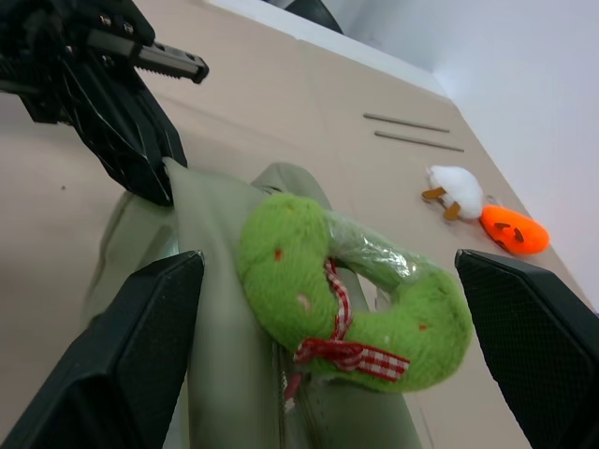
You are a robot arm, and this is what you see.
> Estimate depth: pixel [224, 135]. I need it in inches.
approximately 15.4 inches
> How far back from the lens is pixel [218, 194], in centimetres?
approximately 13.1 centimetres
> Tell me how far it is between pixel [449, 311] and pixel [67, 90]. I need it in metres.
approximately 0.157 metres
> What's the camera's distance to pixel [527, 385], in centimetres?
approximately 7.2 centimetres
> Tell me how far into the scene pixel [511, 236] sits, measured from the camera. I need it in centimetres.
approximately 48.1 centimetres
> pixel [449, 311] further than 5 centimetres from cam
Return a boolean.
true
